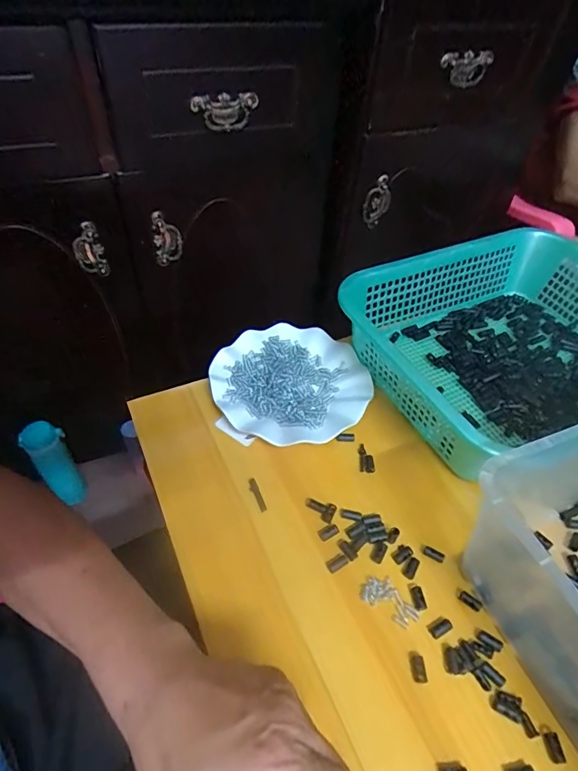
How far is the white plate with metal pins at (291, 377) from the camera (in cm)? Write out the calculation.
Opposite edges: (209, 384), (373, 384)
Real span ~ 19.7 cm
Span in the image = 373 - 209 = 164 px
Focal length ~ 450 px
Depth = focal length * real span / span in the image = 450 * 19.7 / 164 = 54.1 cm
